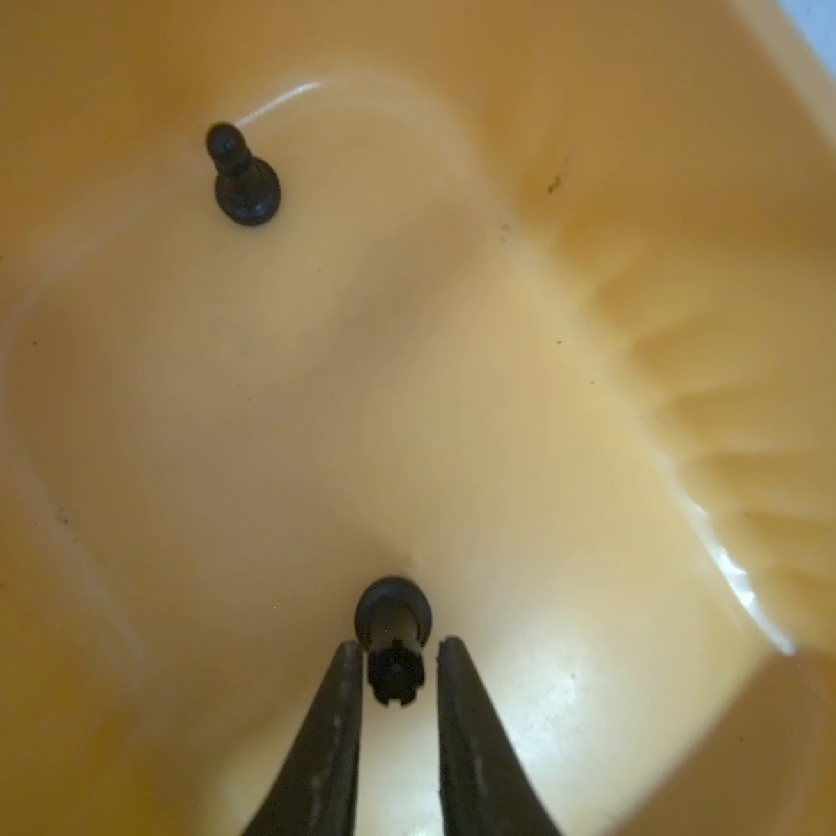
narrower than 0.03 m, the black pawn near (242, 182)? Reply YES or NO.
YES.
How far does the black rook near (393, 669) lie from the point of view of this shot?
Approx. 9.0 cm.
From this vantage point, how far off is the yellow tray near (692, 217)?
Approx. 8.4 cm.
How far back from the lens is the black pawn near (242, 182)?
Approx. 11.0 cm.
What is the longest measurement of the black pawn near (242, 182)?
Approx. 2.2 cm.
